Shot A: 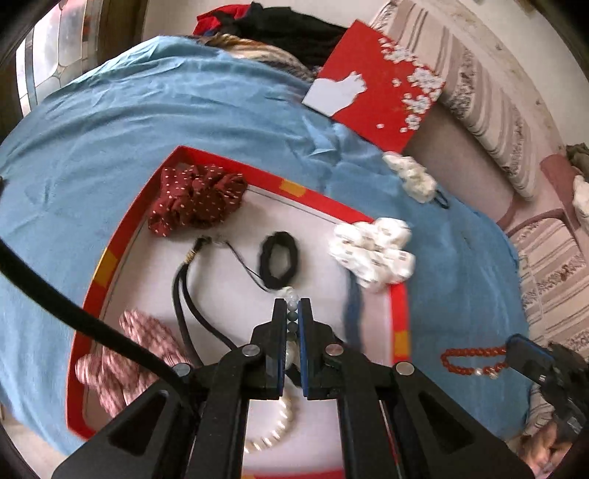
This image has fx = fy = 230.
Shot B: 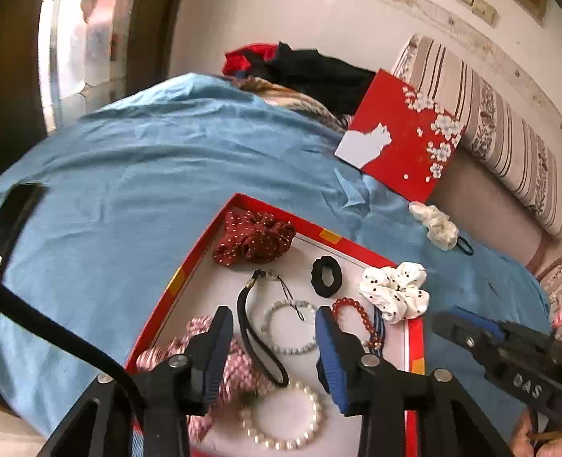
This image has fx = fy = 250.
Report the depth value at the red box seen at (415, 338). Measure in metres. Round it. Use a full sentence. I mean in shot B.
The photo places the red box seen at (415, 338) at a depth of 0.24 meters.
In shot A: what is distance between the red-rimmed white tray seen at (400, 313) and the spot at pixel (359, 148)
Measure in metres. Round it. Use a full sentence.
The distance separating the red-rimmed white tray seen at (400, 313) and the spot at pixel (359, 148) is roughly 0.31 meters.
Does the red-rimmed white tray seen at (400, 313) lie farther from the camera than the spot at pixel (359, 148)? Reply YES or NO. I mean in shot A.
NO.
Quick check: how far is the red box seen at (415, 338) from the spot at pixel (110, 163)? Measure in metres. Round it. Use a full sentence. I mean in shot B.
The estimated distance from the spot at pixel (110, 163) to the red box seen at (415, 338) is 0.47 meters.
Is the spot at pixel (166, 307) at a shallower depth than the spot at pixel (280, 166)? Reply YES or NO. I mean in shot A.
YES.
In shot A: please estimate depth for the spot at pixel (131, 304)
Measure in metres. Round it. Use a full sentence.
The range from the camera to the spot at pixel (131, 304) is 0.13 meters.
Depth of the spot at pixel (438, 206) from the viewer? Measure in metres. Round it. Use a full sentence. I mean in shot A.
The camera sees the spot at pixel (438, 206) at a depth of 0.41 meters.
